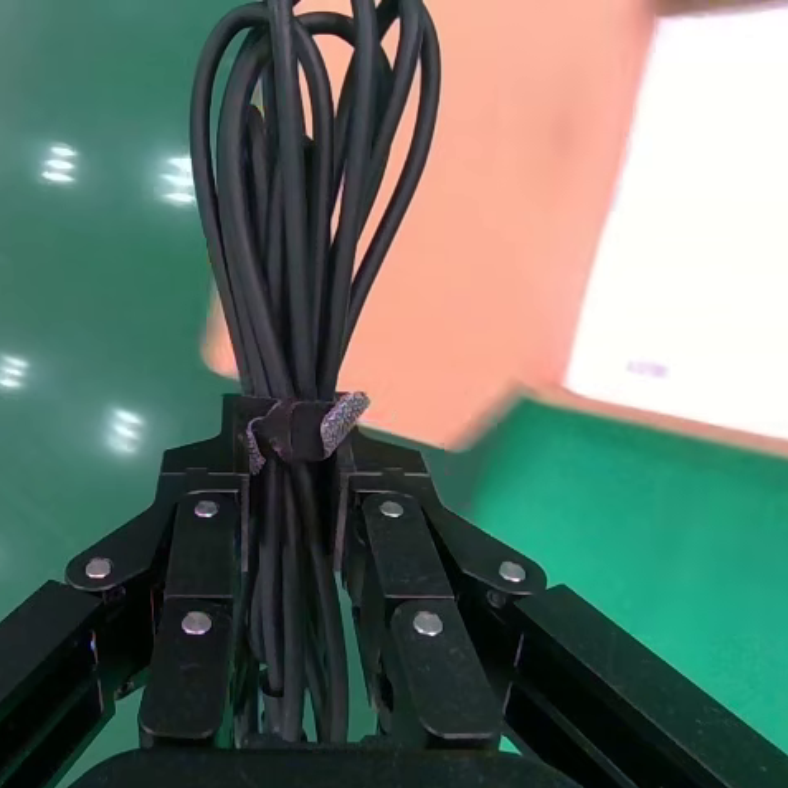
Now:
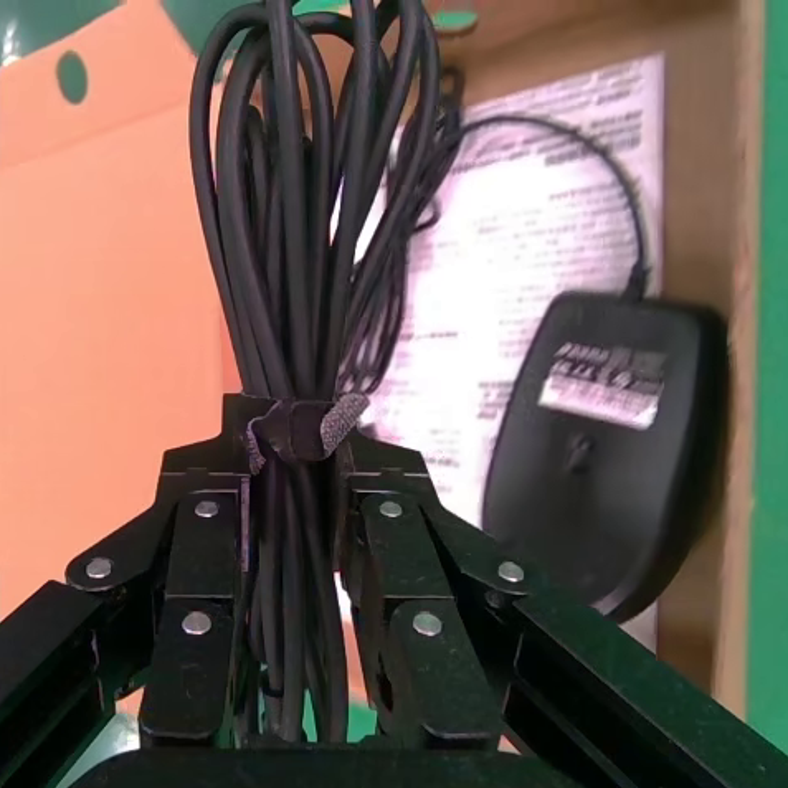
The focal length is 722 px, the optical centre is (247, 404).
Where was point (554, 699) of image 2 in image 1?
on the gripper
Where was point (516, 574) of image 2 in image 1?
on the gripper
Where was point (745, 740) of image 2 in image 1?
on the gripper
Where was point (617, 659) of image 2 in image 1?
on the gripper
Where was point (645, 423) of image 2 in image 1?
out of view
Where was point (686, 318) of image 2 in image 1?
out of view
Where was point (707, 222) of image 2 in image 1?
out of view
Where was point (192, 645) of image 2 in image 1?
on the gripper
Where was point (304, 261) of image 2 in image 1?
moved
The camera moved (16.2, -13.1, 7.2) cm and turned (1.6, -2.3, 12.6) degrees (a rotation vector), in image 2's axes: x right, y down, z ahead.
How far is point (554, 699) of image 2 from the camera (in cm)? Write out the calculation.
In image 1: it moves with the camera, so can't triangulate
Estimated depth ≈ 9.7 cm
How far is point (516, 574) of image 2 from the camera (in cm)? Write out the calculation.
In image 1: it moves with the camera, so can't triangulate
Estimated depth ≈ 10.9 cm
